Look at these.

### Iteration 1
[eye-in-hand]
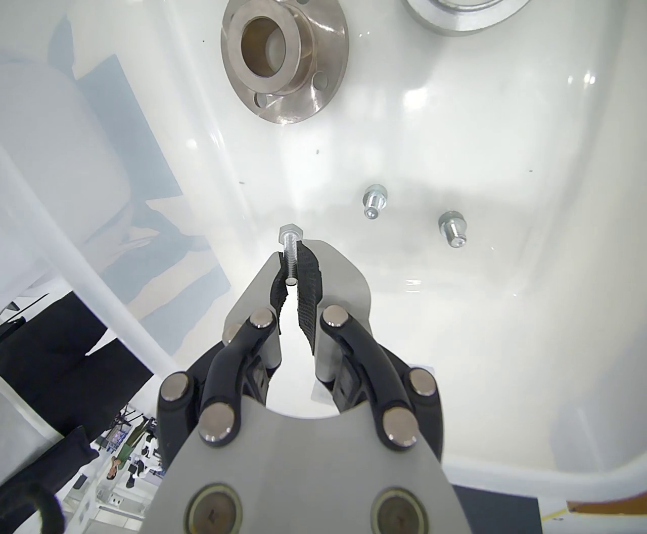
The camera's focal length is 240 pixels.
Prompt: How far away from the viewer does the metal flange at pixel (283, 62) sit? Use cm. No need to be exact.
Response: 9 cm.

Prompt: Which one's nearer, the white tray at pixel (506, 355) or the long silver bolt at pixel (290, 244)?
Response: The long silver bolt.

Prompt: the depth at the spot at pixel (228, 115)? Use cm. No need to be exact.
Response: 13 cm.


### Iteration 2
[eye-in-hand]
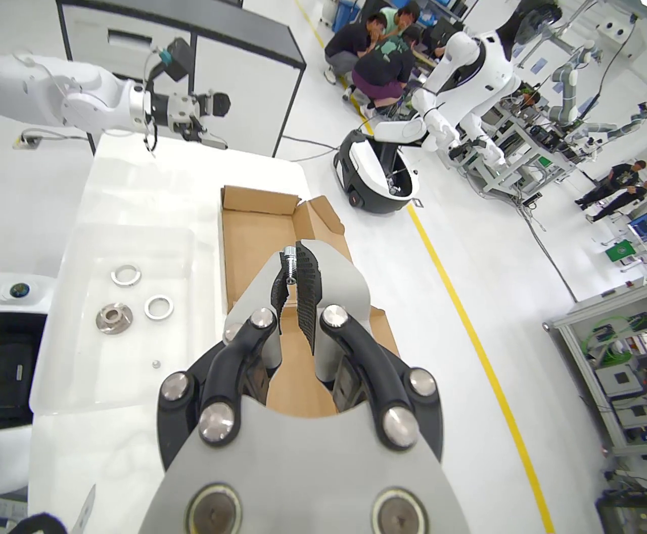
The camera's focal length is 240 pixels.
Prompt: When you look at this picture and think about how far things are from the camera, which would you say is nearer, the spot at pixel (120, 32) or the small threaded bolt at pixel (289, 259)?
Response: The small threaded bolt at pixel (289, 259).

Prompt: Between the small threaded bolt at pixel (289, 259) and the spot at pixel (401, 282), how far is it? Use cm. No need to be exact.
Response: 179 cm.

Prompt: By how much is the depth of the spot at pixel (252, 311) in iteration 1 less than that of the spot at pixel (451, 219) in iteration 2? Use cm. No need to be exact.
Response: 248 cm.

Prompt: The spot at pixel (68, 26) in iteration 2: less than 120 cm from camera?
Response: Yes.

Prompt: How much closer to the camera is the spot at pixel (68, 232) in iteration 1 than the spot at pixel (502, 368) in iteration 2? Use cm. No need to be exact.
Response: 165 cm.

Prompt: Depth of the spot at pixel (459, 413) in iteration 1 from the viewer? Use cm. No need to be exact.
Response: 24 cm.

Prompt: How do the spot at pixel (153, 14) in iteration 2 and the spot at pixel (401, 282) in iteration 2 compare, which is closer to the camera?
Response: The spot at pixel (153, 14) in iteration 2.

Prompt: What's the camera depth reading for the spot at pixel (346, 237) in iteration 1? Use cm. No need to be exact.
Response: 15 cm.

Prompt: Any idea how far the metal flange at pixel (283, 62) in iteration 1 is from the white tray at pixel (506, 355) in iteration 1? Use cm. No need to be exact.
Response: 23 cm.

